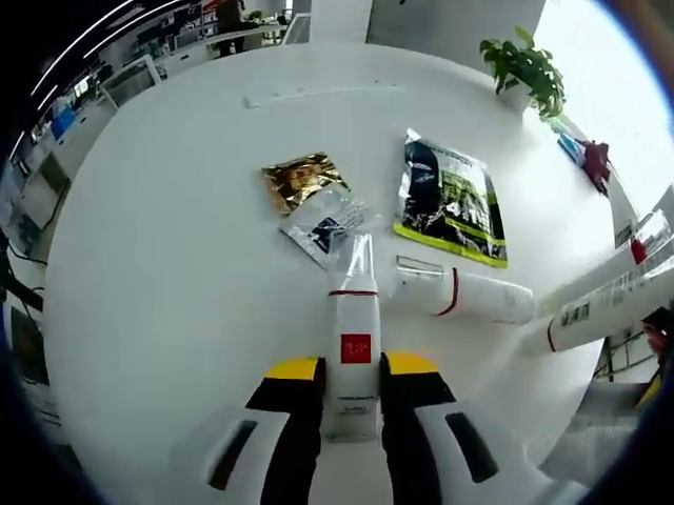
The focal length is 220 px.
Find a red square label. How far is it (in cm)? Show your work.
Location: (356, 351)
Endpoints: (341, 348), (370, 348)
Size in pixels = 370 − 341 = 29 px
Physical size ≈ 1.4 cm
Depth = focal length × physical size ÷ size in pixels = 220 × 1.4 ÷ 29 = 10.6 cm
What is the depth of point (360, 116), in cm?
25.6
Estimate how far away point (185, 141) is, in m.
0.215
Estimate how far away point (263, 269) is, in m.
0.148
